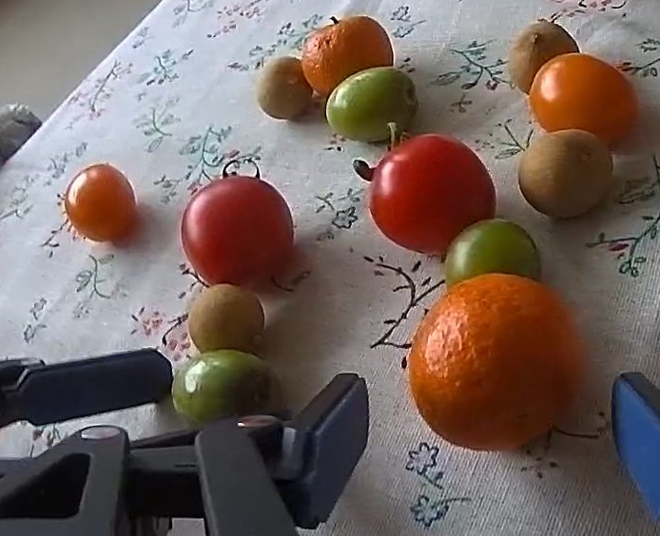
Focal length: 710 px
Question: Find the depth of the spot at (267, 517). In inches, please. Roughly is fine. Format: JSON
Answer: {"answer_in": 3}

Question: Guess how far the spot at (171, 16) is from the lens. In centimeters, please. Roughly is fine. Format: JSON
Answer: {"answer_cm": 43}

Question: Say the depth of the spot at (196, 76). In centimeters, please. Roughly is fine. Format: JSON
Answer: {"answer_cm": 36}

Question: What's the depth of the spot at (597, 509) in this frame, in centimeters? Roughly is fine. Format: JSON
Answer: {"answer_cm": 15}

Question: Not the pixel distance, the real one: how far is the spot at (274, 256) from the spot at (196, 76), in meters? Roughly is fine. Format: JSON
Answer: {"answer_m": 0.17}

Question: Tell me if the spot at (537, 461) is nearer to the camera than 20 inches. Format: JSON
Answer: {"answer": true}

